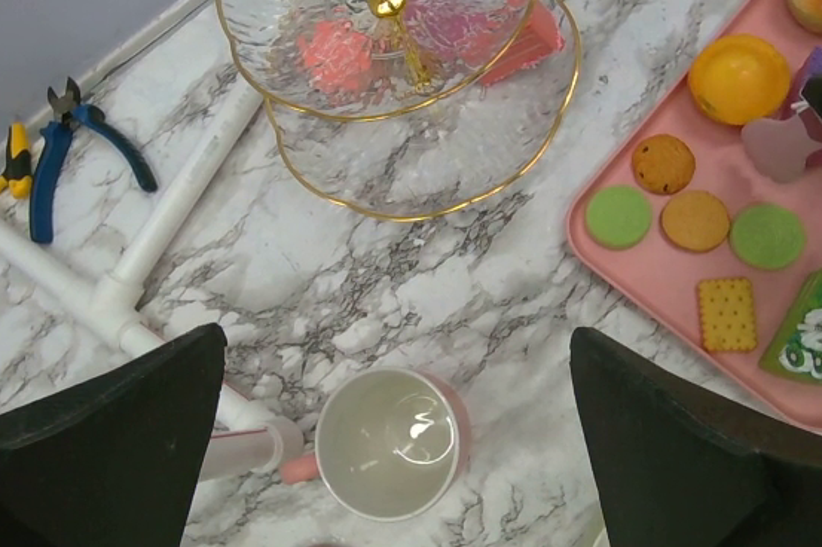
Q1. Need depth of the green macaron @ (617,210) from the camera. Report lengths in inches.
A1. 16.0 inches

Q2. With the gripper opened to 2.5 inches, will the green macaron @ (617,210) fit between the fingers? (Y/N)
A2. Y

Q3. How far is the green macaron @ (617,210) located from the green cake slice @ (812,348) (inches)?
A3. 5.7 inches

